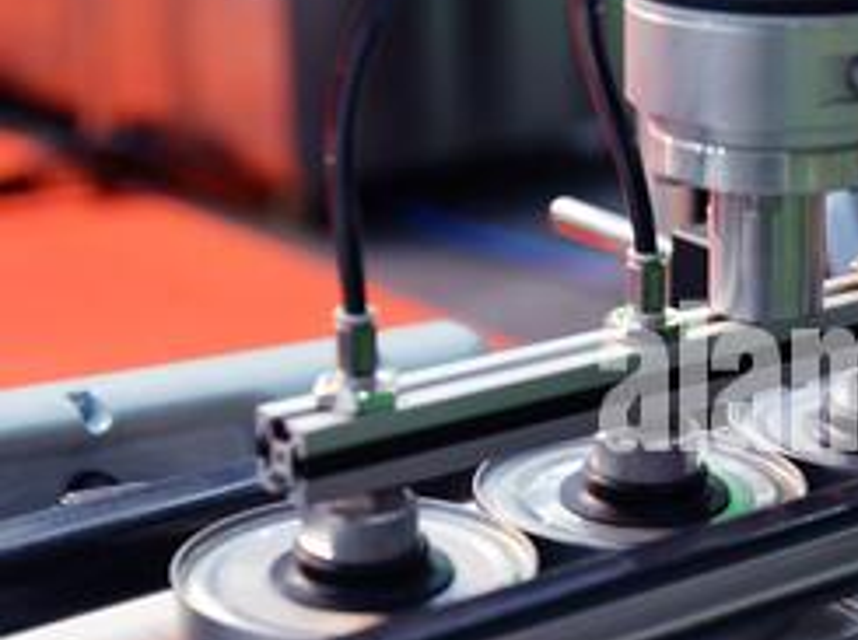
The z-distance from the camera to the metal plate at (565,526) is nine hundred seven millimetres.
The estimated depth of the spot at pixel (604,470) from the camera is nine hundred twelve millimetres.
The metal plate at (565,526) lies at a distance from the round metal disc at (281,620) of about eighty-seven millimetres.
